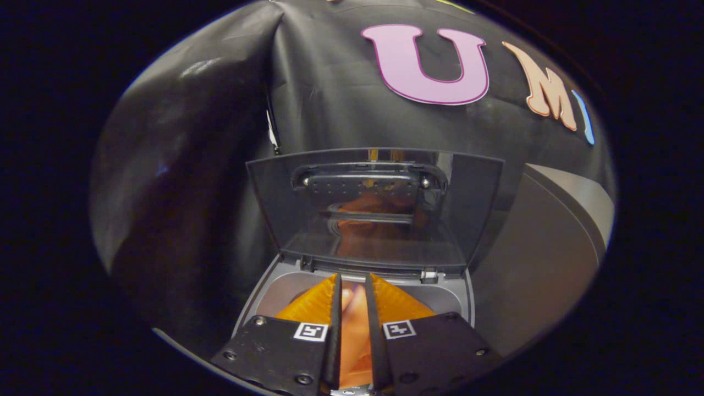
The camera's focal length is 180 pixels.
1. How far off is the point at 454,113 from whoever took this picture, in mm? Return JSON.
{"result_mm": 329}
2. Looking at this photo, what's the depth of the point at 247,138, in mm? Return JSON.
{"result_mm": 318}
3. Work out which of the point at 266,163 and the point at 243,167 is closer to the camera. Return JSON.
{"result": "point at 266,163"}
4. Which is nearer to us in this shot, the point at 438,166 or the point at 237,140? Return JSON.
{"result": "point at 438,166"}
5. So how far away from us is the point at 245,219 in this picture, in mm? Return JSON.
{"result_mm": 347}
